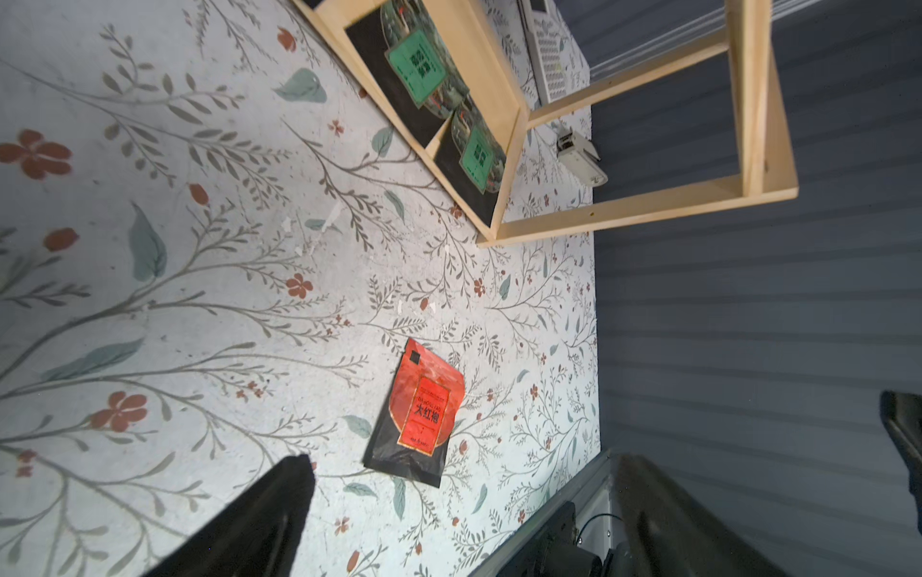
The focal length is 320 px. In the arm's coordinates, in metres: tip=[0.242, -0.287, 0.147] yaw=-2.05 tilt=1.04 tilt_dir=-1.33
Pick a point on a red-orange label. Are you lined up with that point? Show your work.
Red-orange label: at (430, 399)
Where the gripper would land if lowered straight down: (269, 409)
Offset right in the picture ≈ 0.118 m
Offset up in the picture ≈ -0.011 m (measured parallel to the ground, though from here the point appears above the landing spot)
Picture right, in the arm's axes = (cos(yaw), sin(yaw)) = (cos(-2.05), sin(-2.05)) = (-0.461, -0.887)
Picture up, in the arm's axes = (-sin(yaw), cos(yaw)) = (0.887, -0.461)
Move = offset right × picture right + offset up × picture up = 0.118 × (-0.461, -0.887) + (-0.011) × (0.887, -0.461) = (-0.064, -0.100) m
Target = tip + move = (0.242, -0.287) + (-0.064, -0.100) = (0.178, -0.387) m
Length of the move = √((-0.064)² + (-0.100)²) = 0.119 m
Lined up (within 0.02 m)? 0.119 ≥ 0.02, so no
